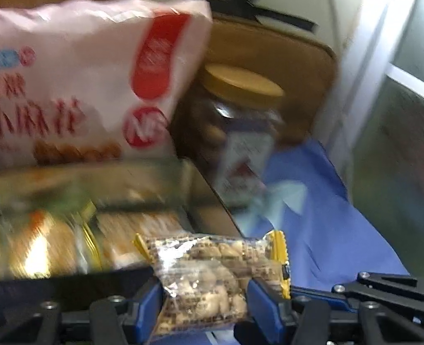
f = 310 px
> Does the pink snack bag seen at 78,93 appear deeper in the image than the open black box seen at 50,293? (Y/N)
Y
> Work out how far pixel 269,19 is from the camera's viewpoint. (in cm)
about 38.4 centimeters
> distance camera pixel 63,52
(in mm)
about 223 millimeters
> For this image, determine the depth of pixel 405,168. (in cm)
about 44.9 centimeters
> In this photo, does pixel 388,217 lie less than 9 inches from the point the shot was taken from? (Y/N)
N
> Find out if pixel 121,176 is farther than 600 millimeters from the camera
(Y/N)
N
